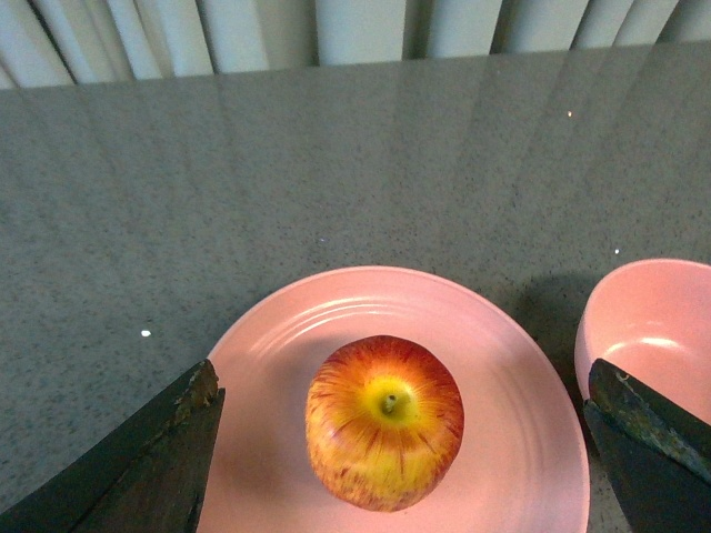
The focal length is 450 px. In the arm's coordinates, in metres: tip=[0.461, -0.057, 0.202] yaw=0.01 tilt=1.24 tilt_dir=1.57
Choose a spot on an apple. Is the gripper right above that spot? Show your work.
Apple: pixel (383, 400)
Where the gripper would land: (368, 478)
Offset right in the picture ~ 0.006 m
Offset up in the picture ~ 0.030 m
Picture right, in the arm's axes = (cos(yaw), sin(yaw)) = (cos(0.01), sin(0.01)) = (1.000, 0.010)
Picture up, in the arm's axes = (-sin(yaw), cos(yaw)) = (-0.010, 1.000)
Move = offset right * picture right + offset up * picture up = 0.006 * (1.000, 0.010) + 0.030 * (-0.010, 1.000) = (0.006, 0.030) m
New position = tip + move = (0.461, -0.057) + (0.006, 0.030) = (0.467, -0.027) m
Length of the move = sqrt(0.006**2 + 0.030**2) = 0.031 m
Lined up (within 0.02 m)? 0.031 >= 0.02, so no
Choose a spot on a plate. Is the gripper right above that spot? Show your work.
Plate: pixel (517, 478)
Where the gripper would land: (368, 478)
Offset right in the picture ~ 0.080 m
Offset up in the picture ~ 0.018 m
Picture right, in the arm's axes = (cos(yaw), sin(yaw)) = (cos(0.01), sin(0.01)) = (1.000, 0.010)
Picture up, in the arm's axes = (-sin(yaw), cos(yaw)) = (-0.010, 1.000)
Move = offset right * picture right + offset up * picture up = 0.080 * (1.000, 0.010) + 0.018 * (-0.010, 1.000) = (0.080, 0.019) m
New position = tip + move = (0.461, -0.057) + (0.080, 0.019) = (0.541, -0.038) m
Length of the move = sqrt(0.080**2 + 0.019**2) = 0.082 m
Lined up (within 0.02 m)? 0.082 >= 0.02, so no
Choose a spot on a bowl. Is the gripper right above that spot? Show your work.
Bowl: pixel (646, 322)
Where the gripper would land: (368, 478)
Offset right in the picture ~ 0.179 m
Offset up in the picture ~ 0.107 m
Picture right, in the arm's axes = (cos(yaw), sin(yaw)) = (cos(0.01), sin(0.01)) = (1.000, 0.010)
Picture up, in the arm's axes = (-sin(yaw), cos(yaw)) = (-0.010, 1.000)
Move = offset right * picture right + offset up * picture up = 0.179 * (1.000, 0.010) + 0.107 * (-0.010, 1.000) = (0.178, 0.109) m
New position = tip + move = (0.461, -0.057) + (0.178, 0.109) = (0.639, 0.052) m
Length of the move = sqrt(0.178**2 + 0.109**2) = 0.209 m
Lined up (within 0.02 m)? 0.209 >= 0.02, so no
